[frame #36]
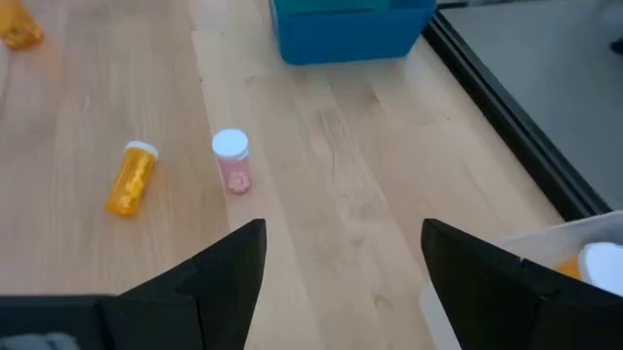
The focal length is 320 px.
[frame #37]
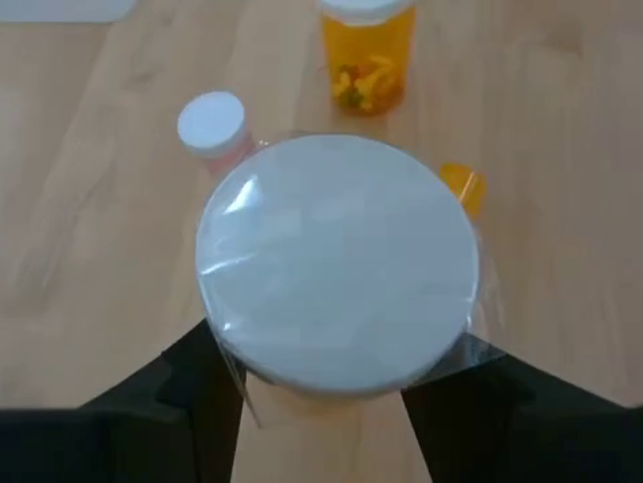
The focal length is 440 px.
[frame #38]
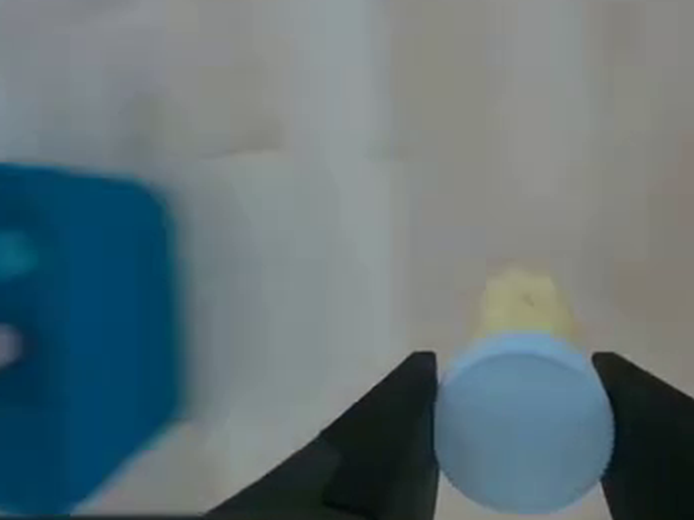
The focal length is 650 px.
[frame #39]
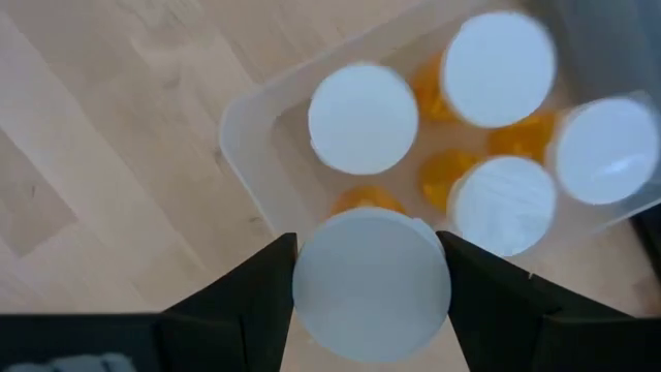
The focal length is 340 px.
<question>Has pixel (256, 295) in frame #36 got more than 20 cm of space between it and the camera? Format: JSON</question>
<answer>{"value": false}</answer>
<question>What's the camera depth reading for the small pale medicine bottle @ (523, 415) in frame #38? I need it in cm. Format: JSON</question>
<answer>{"value_cm": 8.4}</answer>
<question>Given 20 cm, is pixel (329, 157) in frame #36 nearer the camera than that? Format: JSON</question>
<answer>{"value": false}</answer>
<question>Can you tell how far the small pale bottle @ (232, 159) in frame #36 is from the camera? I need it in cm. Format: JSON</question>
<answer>{"value_cm": 23.1}</answer>
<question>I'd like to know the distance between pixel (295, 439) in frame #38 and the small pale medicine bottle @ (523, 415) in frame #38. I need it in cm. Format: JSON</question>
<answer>{"value_cm": 20.3}</answer>
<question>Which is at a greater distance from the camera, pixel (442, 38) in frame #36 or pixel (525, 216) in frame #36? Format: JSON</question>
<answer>{"value": "pixel (442, 38) in frame #36"}</answer>
